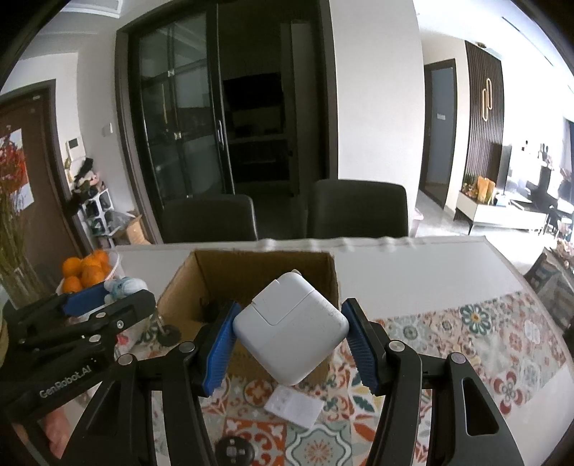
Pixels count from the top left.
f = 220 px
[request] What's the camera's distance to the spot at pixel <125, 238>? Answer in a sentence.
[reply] From the lens, the spot at pixel <125, 238> is about 1.455 meters away.
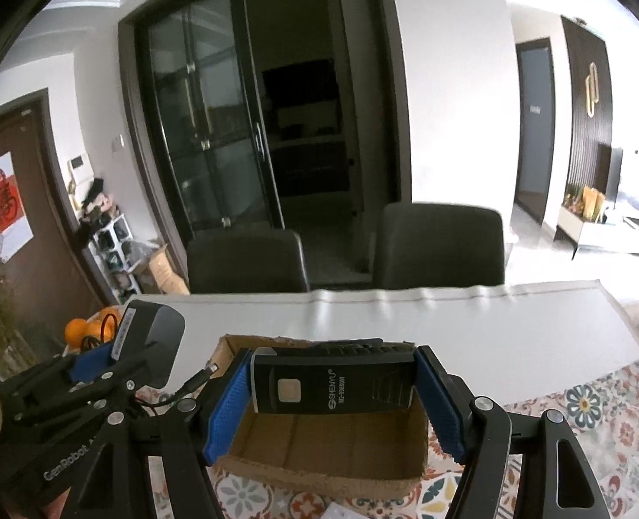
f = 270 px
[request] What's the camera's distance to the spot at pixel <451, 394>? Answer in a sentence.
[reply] From the lens, the spot at pixel <451, 394> is about 0.074 meters away.
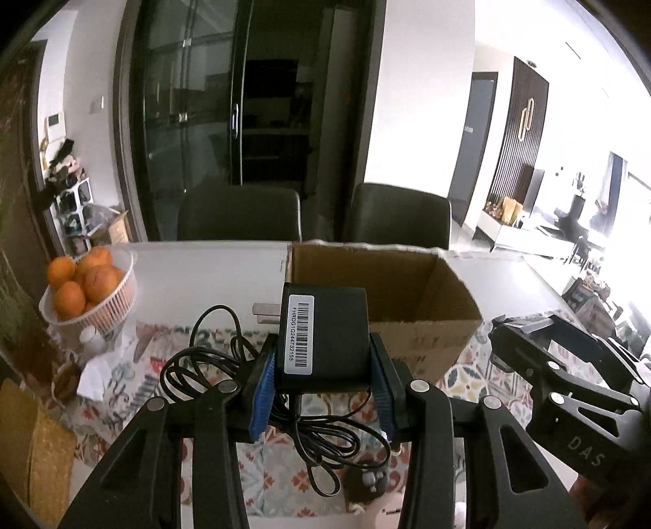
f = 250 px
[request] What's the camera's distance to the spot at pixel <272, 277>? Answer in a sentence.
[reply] From the lens, the spot at pixel <272, 277> is about 0.527 meters away.
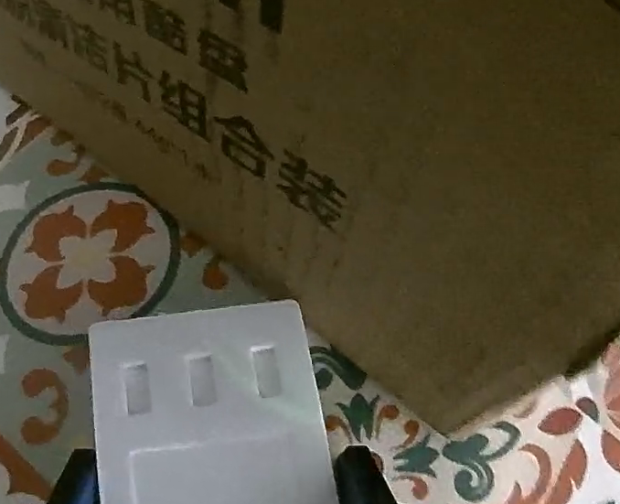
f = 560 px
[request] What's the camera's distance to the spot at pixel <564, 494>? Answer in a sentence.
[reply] From the lens, the spot at pixel <564, 494> is about 0.129 meters away.
